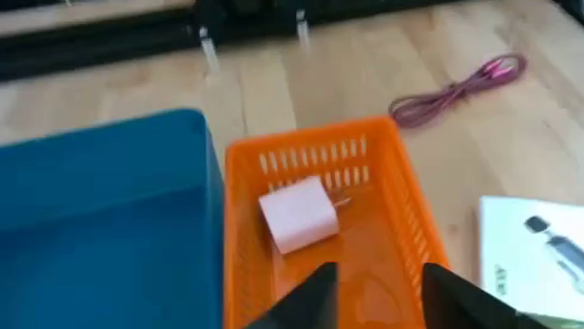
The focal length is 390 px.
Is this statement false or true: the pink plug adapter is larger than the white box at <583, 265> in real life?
false
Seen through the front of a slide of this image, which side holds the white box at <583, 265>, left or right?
right
